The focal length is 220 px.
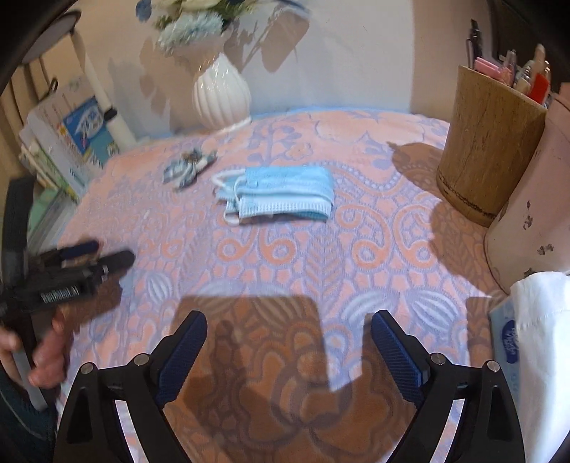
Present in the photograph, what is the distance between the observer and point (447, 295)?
0.354 ft

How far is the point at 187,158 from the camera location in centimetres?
24.2

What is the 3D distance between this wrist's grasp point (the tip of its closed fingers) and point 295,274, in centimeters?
2.5

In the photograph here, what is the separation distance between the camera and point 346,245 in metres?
0.144

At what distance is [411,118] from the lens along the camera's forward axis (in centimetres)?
23.3

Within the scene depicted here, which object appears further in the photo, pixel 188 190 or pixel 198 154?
pixel 198 154

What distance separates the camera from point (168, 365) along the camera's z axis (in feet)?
0.219

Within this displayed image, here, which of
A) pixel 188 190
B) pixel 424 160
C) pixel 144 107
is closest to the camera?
pixel 424 160

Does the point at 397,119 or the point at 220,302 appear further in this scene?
the point at 397,119

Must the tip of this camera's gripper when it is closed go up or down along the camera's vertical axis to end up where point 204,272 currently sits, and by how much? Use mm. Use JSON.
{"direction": "up", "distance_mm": 21}

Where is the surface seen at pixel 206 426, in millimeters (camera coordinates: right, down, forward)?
(-47, 101, 90)

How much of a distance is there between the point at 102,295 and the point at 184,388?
137 mm

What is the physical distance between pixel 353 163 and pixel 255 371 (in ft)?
0.630

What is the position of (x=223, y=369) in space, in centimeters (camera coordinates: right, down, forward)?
(-3.7, 6.8, 11.1)

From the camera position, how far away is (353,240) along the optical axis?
145 mm

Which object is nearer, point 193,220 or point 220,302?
point 220,302

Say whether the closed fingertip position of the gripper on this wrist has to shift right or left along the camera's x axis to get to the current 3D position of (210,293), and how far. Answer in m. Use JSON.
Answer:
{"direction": "left", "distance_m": 0.053}

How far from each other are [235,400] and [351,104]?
16.56 inches

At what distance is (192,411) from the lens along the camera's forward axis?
9.6 cm

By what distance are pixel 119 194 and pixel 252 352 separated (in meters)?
0.316

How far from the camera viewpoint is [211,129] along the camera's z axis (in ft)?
0.947

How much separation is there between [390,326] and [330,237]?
77 millimetres

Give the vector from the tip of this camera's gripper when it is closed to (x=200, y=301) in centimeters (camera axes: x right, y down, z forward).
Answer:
(-6.0, -0.3, 0.9)

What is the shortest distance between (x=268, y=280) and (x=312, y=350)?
0.053 meters

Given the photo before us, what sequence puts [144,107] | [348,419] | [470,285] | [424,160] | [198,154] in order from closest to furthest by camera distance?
[348,419] → [470,285] → [424,160] → [198,154] → [144,107]

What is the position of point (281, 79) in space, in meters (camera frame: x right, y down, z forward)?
(-0.009, -0.296, 0.291)

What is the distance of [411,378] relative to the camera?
0.204ft
